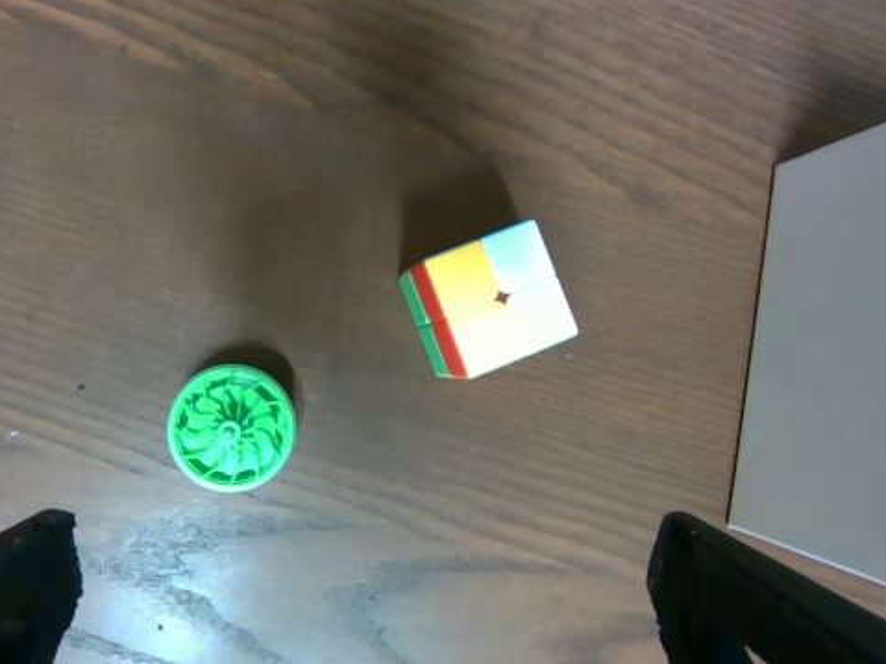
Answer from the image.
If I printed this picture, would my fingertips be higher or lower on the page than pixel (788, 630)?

The fingertips are higher in the picture.

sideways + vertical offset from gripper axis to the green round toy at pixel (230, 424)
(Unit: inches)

You'd move 2.0 inches left and 2.6 inches down.

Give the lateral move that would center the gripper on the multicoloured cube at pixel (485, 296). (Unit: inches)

It's 2.0 inches right.

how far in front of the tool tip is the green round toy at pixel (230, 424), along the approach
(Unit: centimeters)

It's 12.9 centimeters.

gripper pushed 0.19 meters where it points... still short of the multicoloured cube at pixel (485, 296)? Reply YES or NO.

NO.

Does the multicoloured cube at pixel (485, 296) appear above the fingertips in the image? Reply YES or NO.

YES.

